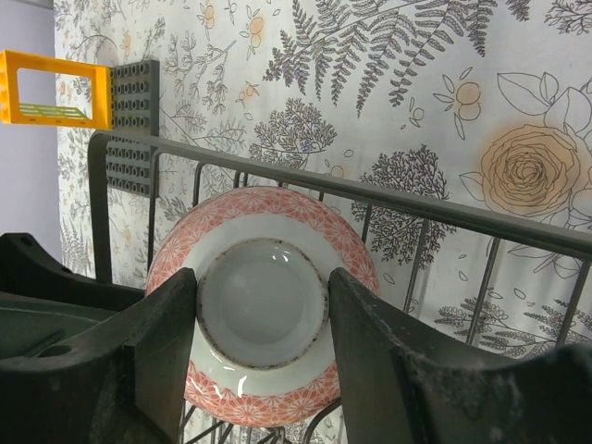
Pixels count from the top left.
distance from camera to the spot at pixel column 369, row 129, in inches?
8.9 inches
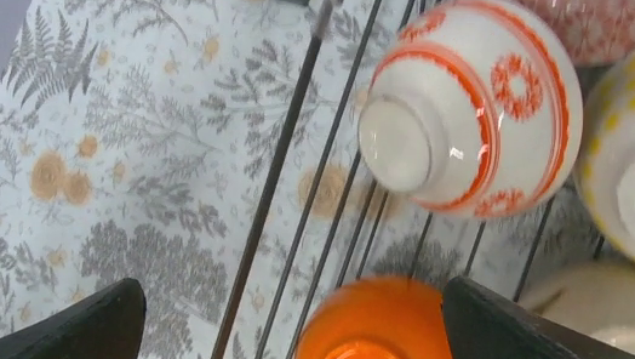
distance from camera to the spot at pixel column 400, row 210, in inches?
13.8 inches
